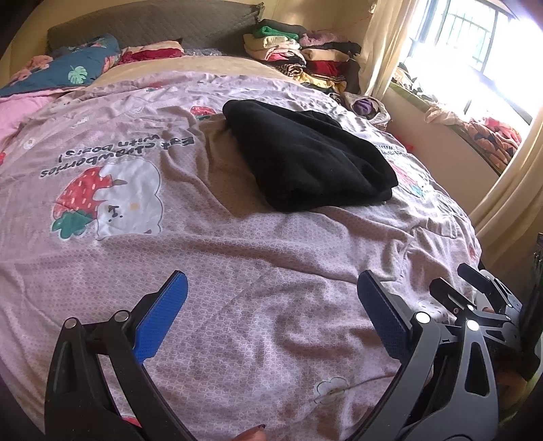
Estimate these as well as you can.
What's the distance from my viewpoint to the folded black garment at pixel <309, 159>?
Around 212 millimetres
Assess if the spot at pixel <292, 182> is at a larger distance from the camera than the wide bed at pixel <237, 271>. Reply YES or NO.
YES
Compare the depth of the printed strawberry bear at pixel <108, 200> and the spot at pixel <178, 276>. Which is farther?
The printed strawberry bear at pixel <108, 200>
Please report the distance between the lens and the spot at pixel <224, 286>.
Around 151 millimetres
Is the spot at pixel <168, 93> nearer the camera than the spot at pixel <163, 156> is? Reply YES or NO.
NO
